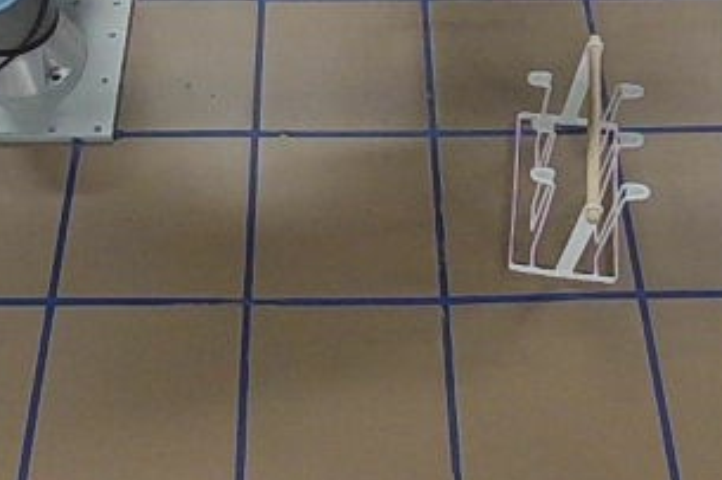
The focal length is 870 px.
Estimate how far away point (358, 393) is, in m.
1.004
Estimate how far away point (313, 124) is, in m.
1.184
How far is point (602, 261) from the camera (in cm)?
107.6
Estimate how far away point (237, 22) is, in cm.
127.3
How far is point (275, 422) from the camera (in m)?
0.991
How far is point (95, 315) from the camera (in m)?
1.054
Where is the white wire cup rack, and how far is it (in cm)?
(564, 161), 115.1 cm
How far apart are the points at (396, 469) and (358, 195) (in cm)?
34.7
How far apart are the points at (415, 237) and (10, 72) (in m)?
0.571
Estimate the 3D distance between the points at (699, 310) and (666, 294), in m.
0.042
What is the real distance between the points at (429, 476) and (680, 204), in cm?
47.6
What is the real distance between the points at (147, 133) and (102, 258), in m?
0.189
